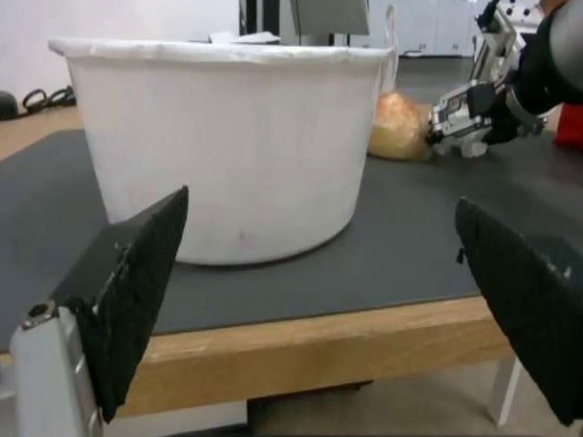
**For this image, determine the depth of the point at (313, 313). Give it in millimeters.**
201 mm

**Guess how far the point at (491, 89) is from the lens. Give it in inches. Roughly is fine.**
15 in

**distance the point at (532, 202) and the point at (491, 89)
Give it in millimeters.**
99 mm

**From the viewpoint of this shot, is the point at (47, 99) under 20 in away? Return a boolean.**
false

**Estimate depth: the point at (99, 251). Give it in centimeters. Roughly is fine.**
9 cm

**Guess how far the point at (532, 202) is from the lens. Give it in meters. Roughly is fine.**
0.34 m

